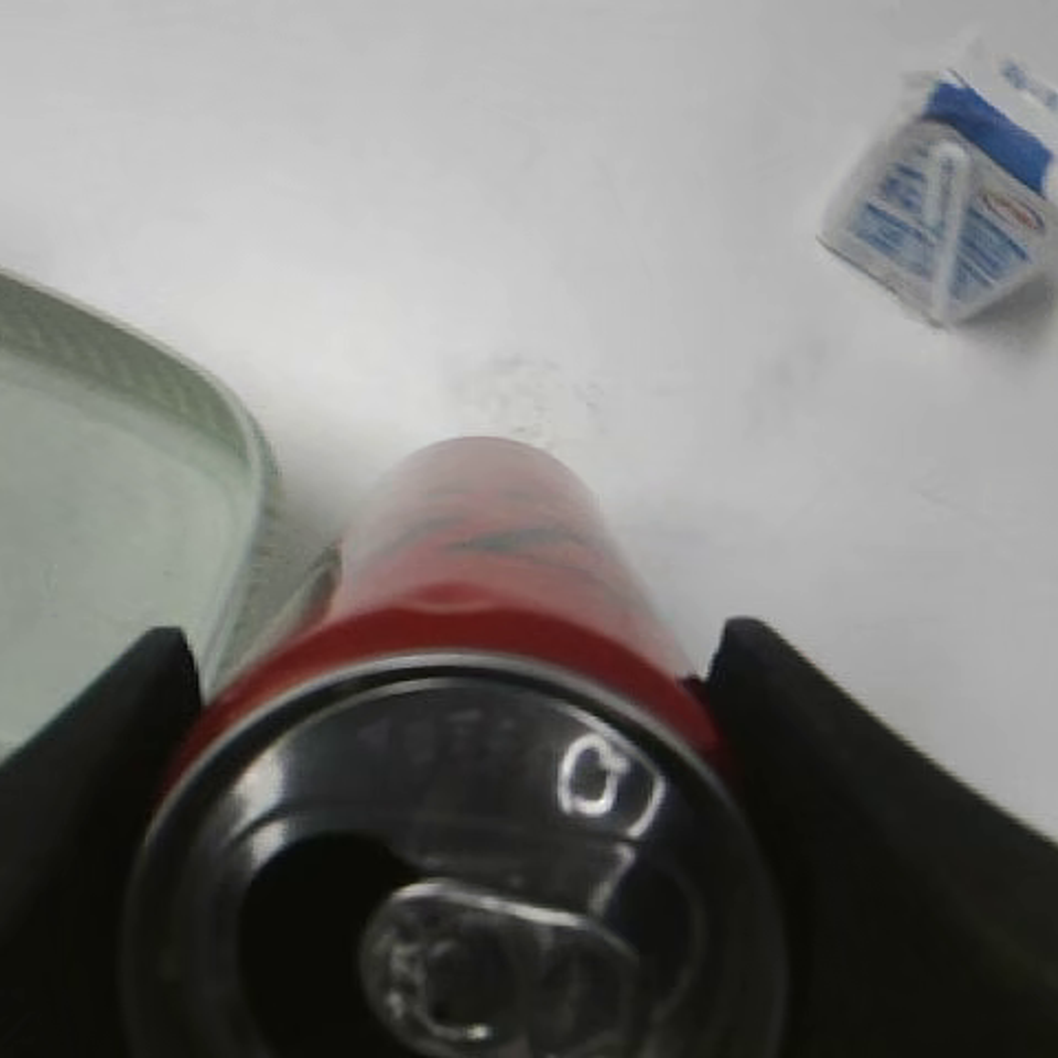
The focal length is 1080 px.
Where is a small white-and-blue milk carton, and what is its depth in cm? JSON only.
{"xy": [981, 179], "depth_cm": 32.6}
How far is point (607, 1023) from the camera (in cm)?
8.8
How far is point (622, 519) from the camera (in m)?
0.41
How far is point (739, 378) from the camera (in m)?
0.41
